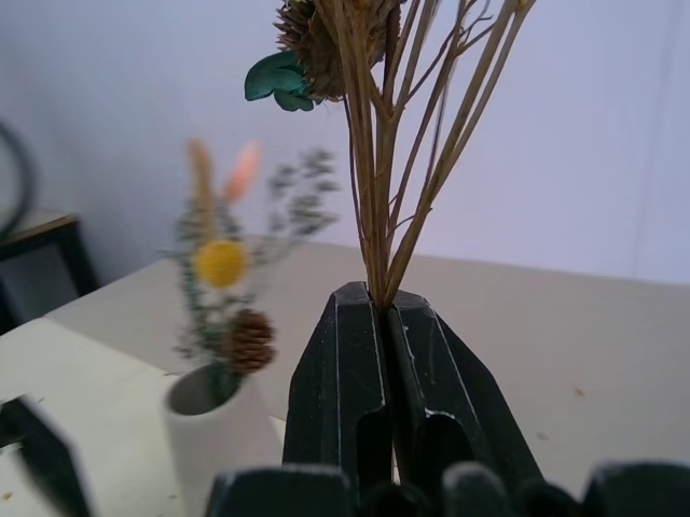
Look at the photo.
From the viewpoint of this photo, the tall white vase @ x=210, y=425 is 251 millimeters away.
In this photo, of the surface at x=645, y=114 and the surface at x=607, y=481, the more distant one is the surface at x=645, y=114.
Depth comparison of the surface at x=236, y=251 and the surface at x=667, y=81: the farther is the surface at x=667, y=81.
